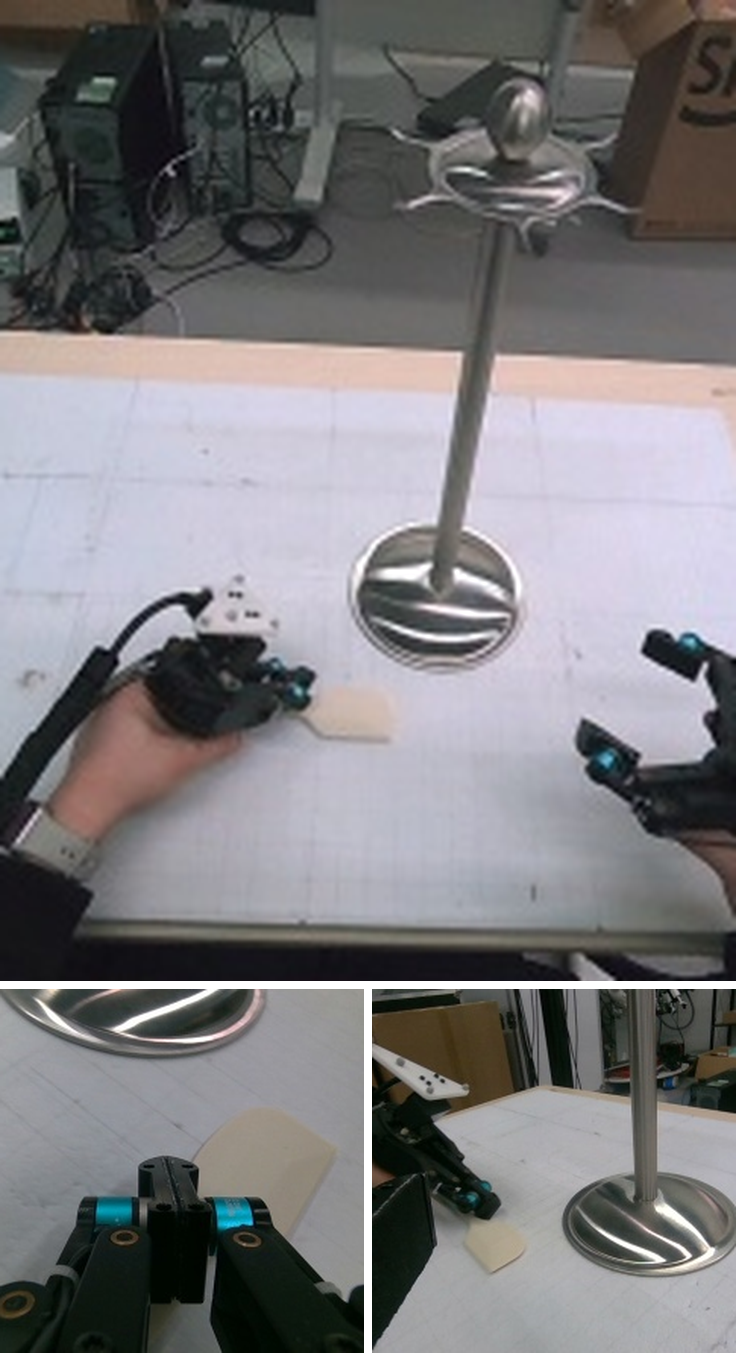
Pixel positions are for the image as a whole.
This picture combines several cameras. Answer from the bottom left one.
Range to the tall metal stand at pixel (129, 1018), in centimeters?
14.6 cm.
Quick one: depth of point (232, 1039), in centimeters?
Around 16.3 cm.
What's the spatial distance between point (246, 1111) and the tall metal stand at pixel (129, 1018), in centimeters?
Approximately 6.7 cm.
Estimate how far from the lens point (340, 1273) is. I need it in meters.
Approximately 0.119 m.
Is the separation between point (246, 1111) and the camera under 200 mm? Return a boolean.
true
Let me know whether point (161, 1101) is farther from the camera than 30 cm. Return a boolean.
false
